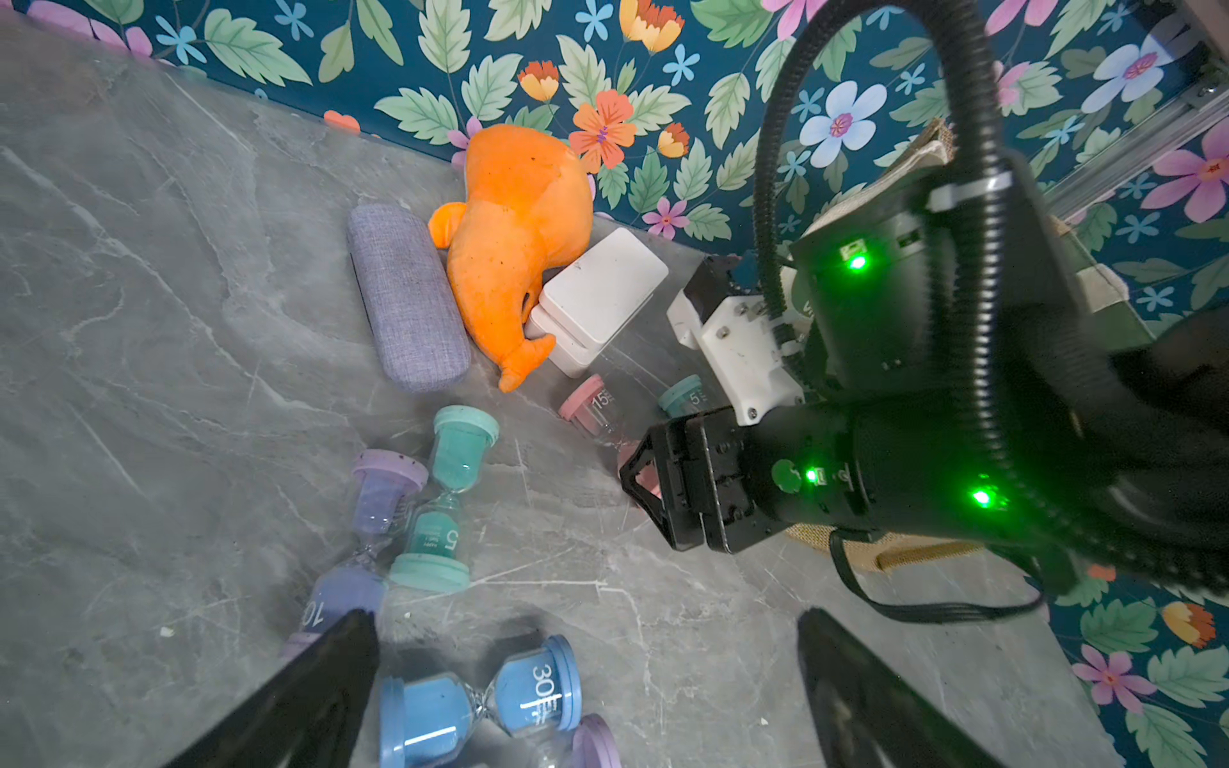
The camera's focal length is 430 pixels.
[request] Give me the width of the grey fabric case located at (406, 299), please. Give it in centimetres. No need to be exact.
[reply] ~6 centimetres
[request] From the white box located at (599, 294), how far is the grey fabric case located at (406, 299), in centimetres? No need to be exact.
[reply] ~15 centimetres
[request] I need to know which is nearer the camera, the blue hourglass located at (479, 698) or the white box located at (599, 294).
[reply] the blue hourglass
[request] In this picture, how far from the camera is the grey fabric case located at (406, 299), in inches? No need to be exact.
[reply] ~12 inches
